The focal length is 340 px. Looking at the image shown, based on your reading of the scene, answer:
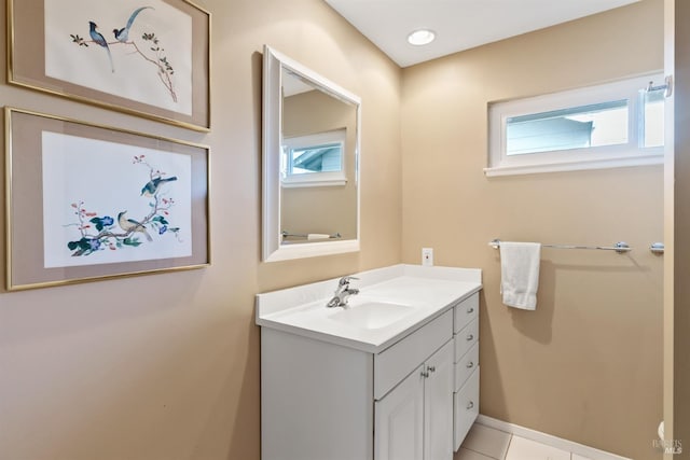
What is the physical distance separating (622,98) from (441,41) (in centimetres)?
103

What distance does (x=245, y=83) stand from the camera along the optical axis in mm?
1312

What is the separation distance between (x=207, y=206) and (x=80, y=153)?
15.1 inches

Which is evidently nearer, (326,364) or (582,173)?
(326,364)

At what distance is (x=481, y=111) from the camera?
2.12 m

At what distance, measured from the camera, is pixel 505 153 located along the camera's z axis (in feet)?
6.89

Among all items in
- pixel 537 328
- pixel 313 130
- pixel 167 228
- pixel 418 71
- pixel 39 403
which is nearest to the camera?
pixel 39 403

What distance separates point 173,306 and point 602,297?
80.4 inches

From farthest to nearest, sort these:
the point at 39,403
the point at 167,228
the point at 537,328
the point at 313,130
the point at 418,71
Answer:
the point at 418,71, the point at 537,328, the point at 313,130, the point at 167,228, the point at 39,403

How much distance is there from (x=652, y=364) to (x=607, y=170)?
100cm

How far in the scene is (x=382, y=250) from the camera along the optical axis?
221 cm

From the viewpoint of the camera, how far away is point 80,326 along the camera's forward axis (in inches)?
34.6

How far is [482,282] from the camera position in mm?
2115

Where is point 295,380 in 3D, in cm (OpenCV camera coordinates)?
(-18, 57, 127)

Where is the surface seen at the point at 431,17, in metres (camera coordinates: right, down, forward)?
(0.47, -1.16, 1.84)

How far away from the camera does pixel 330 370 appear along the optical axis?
3.87ft

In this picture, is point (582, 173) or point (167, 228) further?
point (582, 173)

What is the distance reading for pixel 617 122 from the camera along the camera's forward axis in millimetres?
1801

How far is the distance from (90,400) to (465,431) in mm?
1751

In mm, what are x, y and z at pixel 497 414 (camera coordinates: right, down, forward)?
(938, 1134, 2066)

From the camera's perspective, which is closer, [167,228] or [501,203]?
[167,228]

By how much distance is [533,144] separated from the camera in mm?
2021

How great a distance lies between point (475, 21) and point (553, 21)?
0.43 meters
